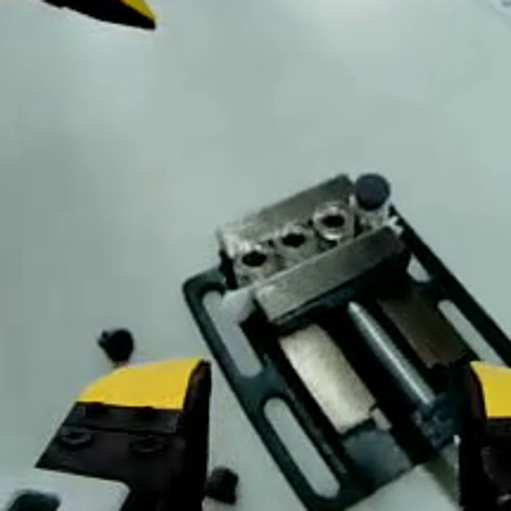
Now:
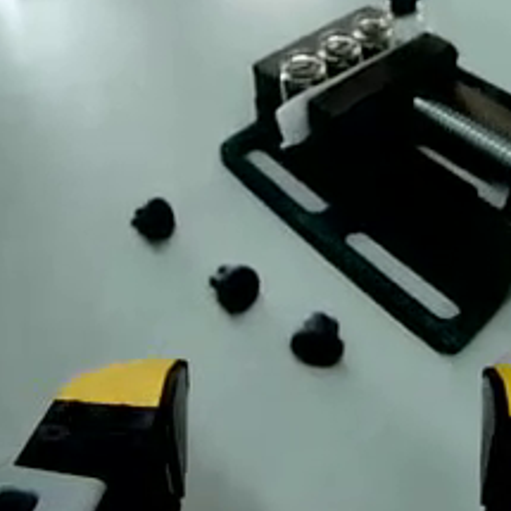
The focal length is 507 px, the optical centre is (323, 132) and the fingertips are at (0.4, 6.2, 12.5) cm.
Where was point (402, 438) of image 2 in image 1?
out of view
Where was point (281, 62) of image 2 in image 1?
[238, 242]
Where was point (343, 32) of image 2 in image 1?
[303, 214]
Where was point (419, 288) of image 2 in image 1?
[311, 463]
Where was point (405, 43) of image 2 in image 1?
[360, 240]
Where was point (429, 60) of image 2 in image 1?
[377, 264]
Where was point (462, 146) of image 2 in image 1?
[376, 364]
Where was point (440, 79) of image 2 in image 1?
[383, 283]
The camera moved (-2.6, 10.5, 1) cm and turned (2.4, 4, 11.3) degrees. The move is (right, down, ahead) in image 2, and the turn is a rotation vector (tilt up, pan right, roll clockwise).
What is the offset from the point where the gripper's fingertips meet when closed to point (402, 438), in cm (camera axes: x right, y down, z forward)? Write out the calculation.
Match in image 1: out of view, so can't triangulate
Estimated depth ≈ 14.6 cm
Right of the camera ≈ 2.6 cm
Down from the camera ≈ 10.3 cm
From the fingertips = (right, down, depth) − fingertips = (2.6, 10.3, 14.6) − (0.4, 6.2, 12.5) = (2.2, 4.1, 2.1) cm
Is that point where the fingertips would close? no
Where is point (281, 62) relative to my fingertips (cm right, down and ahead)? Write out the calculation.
Match in image 1: (238, 242)
Lens distortion: small
Without the rotation = (238, 242) rotated by (-2.4, -4, -11.3) degrees = (226, 284)
Disparity in y = 284 − 62 = 222 px
Pixels from centre = 284 − 132 = 152 px
Depth = (focal length × move down − pixels from centre × move ahead) ÷ disparity = (507 × 10.5 − 152 × 1) ÷ 222 = (5323.5 − 152) ÷ 222 = 5171.5 ÷ 222 = 23.3 cm
Right of the camera = (x − centre x) × depth ÷ focal length = (281 − 323) × 23.3 ÷ 507 = -1.9 cm
Down from the camera = (y − centre y) × depth ÷ focal length = (62 − 132) × 23.3 ÷ 507 = -3.2 cm
From the fingertips = (right, down, depth) − fingertips = (-1.9, -3.2, 23.3) − (0.4, 6.2, 12.5) = (-2.3, -9.4, 10.8) cm
Is that point where the fingertips would close? no
